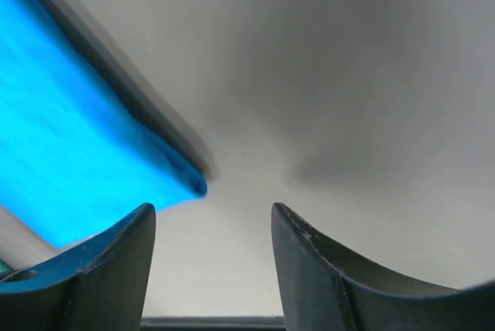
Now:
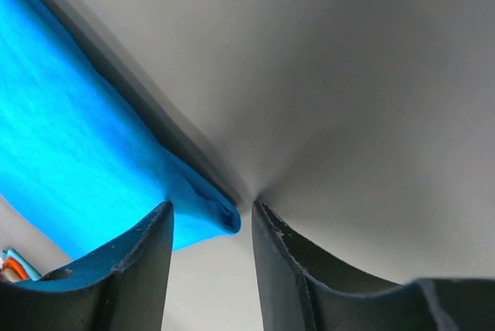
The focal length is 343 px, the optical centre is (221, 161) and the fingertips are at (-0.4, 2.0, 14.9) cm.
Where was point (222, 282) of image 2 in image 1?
[191, 242]
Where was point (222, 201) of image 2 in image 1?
[192, 171]
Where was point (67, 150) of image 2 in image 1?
[45, 124]
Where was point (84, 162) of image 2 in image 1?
[62, 135]
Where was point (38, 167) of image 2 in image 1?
[9, 140]
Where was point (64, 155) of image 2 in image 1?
[40, 128]
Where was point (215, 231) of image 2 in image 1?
[186, 196]
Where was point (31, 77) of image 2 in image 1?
[13, 55]
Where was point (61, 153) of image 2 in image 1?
[37, 126]
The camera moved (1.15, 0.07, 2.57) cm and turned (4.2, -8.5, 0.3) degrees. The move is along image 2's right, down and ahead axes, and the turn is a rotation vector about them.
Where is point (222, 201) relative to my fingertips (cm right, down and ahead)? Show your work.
In image 1: (192, 171)
Lens distortion: small
Without the rotation = (192, 171) rotated by (-4.2, 8.5, -0.3) degrees = (243, 196)
Shift in x = 243 - 222 = 21 px
Pixels from centre = 243 - 221 = 22 px
Depth = (focal length * move right - pixels from centre * move ahead) / shift = (343 * 1.15 - 22 * 2.57) / 21 = (394.45 - 56.54) / 21 = 337.91 / 21 = 16.1 cm
Right of the camera = (x - centre x) * depth / focal length = (222 - 221) * 16.1 / 343 = 0.0 cm
Down from the camera = (y - centre y) * depth / focal length = (201 - 161) * 16.1 / 343 = 1.9 cm
From the fingertips = (right, down, depth) - fingertips = (0.0, 1.9, 16.1) - (-0.4, 2.0, 14.9) = (0.4, -0.1, 1.2) cm
Is that point where the fingertips would close? maybe
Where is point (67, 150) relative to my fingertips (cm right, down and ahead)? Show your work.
In image 1: (45, 124)
Lens distortion: small
Without the rotation = (45, 124) rotated by (-4.2, 8.5, -0.3) degrees = (106, 152)
Shift in x = 106 - 67 = 39 px
Pixels from centre = 106 - 221 = -115 px
Depth = (focal length * move right - pixels from centre * move ahead) / shift = (343 * 1.15 - (-115) * 2.57) / 39 = (394.45 - (-295.55)) / 39 = 690 / 39 = 17.7 cm
Right of the camera = (x - centre x) * depth / focal length = (67 - 221) * 17.7 / 343 = -7.9 cm
Down from the camera = (y - centre y) * depth / focal length = (150 - 161) * 17.7 / 343 = -0.6 cm
From the fingertips = (right, down, depth) - fingertips = (-7.9, -0.6, 17.7) - (-0.4, 2.0, 14.9) = (-7.5, -2.6, 2.8) cm
Is that point where the fingertips would close? no
